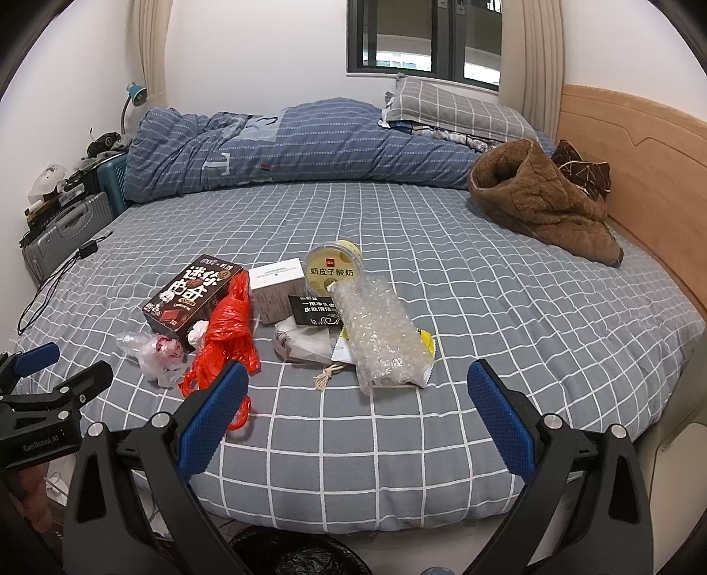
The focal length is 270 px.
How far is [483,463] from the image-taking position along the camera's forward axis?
0.678ft

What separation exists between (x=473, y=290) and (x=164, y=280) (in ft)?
1.82

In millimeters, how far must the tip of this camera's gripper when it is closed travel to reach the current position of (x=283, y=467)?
159

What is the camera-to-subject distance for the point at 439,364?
0.30 metres

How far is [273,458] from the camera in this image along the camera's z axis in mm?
204

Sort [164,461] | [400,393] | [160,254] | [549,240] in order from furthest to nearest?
1. [549,240]
2. [160,254]
3. [400,393]
4. [164,461]

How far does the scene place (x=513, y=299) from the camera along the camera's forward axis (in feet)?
1.30

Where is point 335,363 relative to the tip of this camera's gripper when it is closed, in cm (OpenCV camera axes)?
(-2.8, 4.5, 15.7)

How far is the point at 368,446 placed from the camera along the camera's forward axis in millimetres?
217

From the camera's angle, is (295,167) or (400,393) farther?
(295,167)

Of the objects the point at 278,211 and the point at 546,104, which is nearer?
the point at 278,211

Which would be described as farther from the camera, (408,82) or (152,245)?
(408,82)

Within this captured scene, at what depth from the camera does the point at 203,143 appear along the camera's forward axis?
833 mm

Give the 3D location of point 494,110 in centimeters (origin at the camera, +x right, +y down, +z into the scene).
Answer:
(56.8, -75.3, 87.0)

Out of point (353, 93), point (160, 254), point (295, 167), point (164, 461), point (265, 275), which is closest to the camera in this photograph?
point (164, 461)

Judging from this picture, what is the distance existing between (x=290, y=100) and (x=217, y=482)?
4.495ft

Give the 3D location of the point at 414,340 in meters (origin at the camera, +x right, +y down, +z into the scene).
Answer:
(0.052, 0.051, 0.256)

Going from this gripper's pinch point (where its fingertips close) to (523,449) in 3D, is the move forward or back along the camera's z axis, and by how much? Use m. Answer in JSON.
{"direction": "back", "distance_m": 0.072}

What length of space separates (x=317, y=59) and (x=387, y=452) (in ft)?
4.66

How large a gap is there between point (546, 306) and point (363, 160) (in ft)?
2.39

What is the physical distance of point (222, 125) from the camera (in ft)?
2.93

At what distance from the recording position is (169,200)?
2.820ft

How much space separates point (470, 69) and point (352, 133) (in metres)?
0.90

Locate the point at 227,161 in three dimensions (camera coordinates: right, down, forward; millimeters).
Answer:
(-484, -462, 831)

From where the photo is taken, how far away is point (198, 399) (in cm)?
7.4

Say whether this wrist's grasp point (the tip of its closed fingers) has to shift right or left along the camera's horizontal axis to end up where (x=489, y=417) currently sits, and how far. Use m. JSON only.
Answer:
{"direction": "right", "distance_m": 0.047}

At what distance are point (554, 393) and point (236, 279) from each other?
0.44 meters
